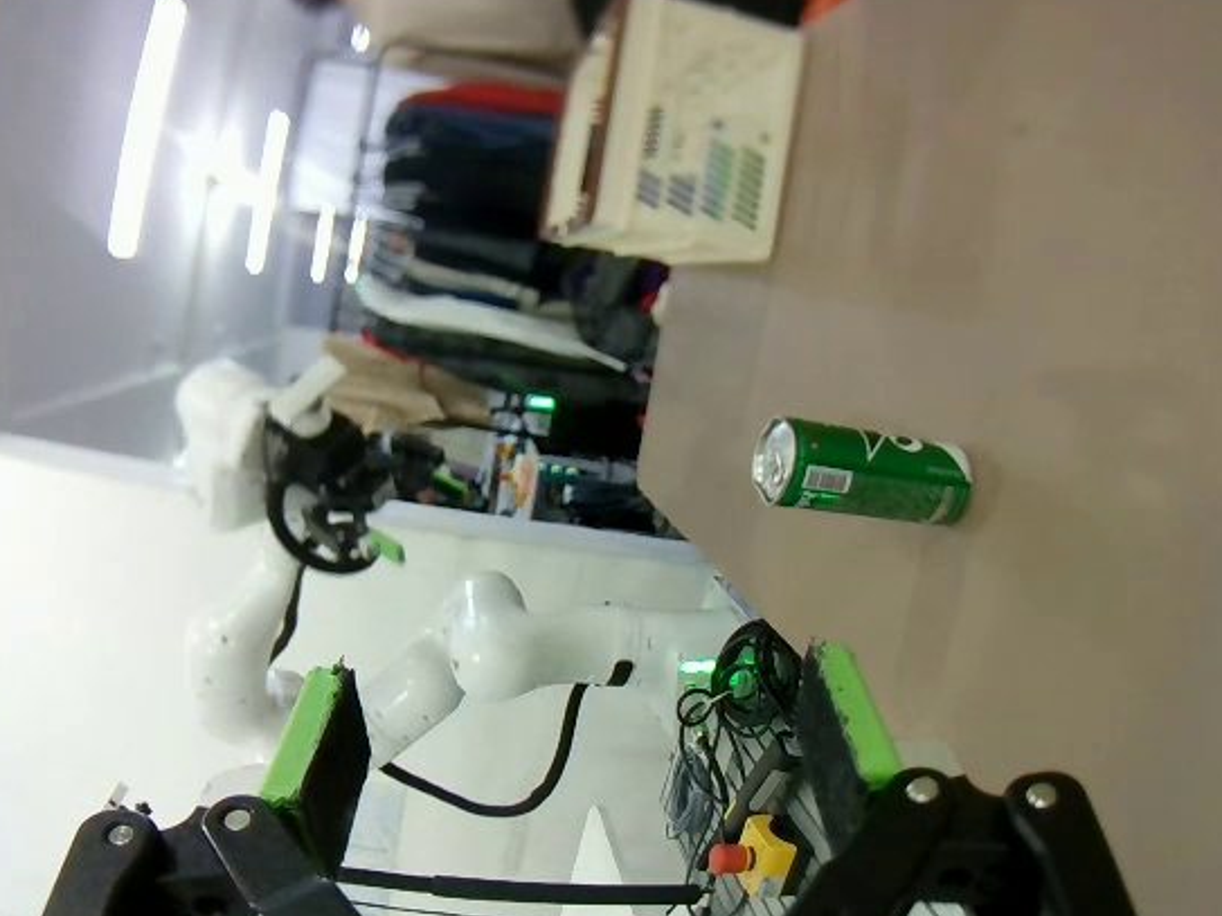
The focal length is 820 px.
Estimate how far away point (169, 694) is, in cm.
177.2
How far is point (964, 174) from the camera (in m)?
0.494
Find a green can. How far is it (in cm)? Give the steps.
Position in the image: (809, 467)
Opposite edges: (857, 515), (867, 430)
Size in pixels = sqrt((867 - 857)**2 + (515 - 430)**2) = 86 px
Real size ~ 4.9 cm
Distance = focal length * real size / size in pixels = 820 * 4.9 / 86 = 46.7 cm
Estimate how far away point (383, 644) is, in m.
1.798
